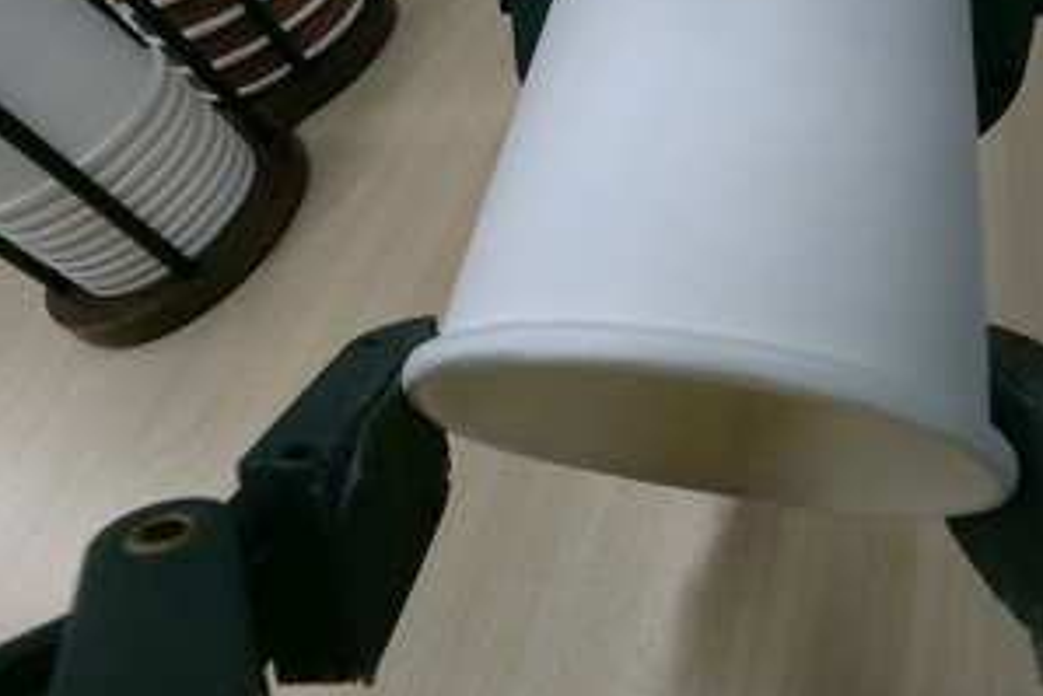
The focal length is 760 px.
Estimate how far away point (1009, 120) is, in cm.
18.2
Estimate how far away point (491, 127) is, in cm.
25.8
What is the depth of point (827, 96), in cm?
6.7
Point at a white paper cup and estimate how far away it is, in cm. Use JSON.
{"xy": [712, 327], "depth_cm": 5.8}
